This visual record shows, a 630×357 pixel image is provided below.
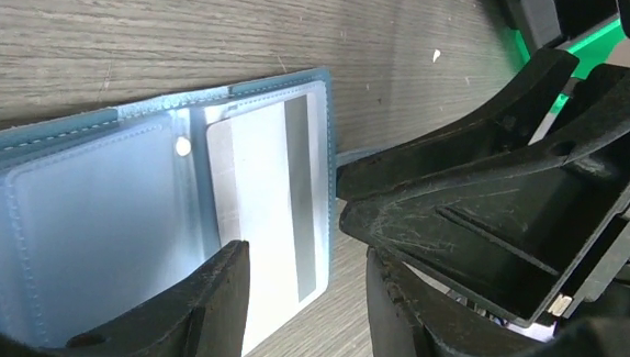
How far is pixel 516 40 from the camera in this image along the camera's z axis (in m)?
0.43

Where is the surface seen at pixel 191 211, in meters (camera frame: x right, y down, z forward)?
(-0.037, 0.010, 0.142)

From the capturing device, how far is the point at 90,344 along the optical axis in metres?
0.07

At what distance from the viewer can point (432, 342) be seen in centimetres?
7.0

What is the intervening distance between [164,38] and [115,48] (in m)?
0.02

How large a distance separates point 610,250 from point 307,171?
0.11 m

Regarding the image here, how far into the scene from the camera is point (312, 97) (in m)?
0.18

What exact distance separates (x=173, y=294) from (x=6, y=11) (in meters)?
0.07

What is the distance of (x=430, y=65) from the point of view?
0.945ft

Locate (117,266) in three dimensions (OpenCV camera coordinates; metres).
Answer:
(-0.051, 0.023, 0.121)

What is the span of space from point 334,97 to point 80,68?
114 millimetres

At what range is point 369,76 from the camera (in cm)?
23.2

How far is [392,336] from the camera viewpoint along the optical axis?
9.5cm

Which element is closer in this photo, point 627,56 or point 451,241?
point 451,241

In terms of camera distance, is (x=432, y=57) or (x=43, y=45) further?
(x=432, y=57)

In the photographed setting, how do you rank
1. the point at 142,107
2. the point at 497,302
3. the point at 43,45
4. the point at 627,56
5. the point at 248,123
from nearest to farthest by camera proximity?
the point at 43,45 < the point at 142,107 < the point at 248,123 < the point at 497,302 < the point at 627,56

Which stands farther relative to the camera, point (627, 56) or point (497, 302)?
point (627, 56)

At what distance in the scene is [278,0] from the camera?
6.70 inches

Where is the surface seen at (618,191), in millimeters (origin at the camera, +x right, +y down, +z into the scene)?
(102, 4, 158)

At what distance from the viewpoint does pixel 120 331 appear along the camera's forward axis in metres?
0.07

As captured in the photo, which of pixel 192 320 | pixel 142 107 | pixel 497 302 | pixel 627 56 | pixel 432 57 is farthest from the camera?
pixel 432 57

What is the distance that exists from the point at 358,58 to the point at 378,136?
0.05m

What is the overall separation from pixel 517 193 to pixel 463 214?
0.80 inches
